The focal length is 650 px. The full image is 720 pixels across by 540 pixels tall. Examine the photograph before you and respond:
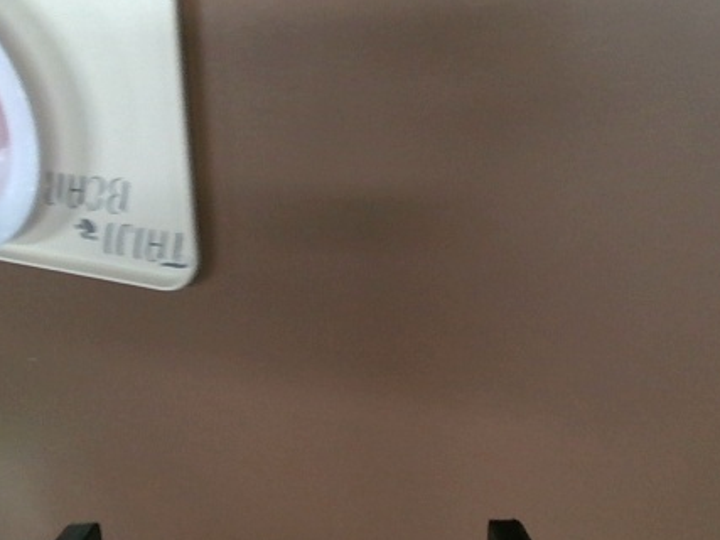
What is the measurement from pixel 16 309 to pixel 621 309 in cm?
52.4

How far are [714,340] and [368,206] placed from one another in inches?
9.27

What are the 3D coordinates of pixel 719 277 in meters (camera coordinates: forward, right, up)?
(0.394, 0.215, -0.005)

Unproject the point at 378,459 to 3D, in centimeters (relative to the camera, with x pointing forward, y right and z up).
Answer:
(53.3, 1.5, -15.6)

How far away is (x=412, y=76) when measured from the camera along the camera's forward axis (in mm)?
406

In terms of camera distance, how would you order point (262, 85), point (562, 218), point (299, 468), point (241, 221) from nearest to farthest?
point (562, 218), point (262, 85), point (241, 221), point (299, 468)

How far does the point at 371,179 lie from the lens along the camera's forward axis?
1.446ft

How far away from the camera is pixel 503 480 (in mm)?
501

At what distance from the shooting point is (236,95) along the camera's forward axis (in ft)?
1.47

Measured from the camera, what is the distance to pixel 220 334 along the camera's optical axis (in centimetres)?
53.5

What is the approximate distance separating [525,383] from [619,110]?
19.4cm

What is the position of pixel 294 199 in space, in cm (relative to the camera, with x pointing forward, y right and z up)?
(46.5, -4.7, 4.9)

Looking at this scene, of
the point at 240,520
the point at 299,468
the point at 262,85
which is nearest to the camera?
the point at 262,85

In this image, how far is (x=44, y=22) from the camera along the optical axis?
18.63 inches

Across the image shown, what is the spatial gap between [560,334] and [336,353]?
0.17 metres

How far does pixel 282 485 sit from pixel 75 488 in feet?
0.85

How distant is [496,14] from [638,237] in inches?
6.17

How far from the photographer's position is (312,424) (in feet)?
1.77

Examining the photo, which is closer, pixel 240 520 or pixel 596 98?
pixel 596 98

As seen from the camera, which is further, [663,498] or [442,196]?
[663,498]

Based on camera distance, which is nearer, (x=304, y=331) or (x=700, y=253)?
(x=700, y=253)

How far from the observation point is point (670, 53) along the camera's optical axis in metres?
0.36

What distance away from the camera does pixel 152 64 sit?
45.8cm
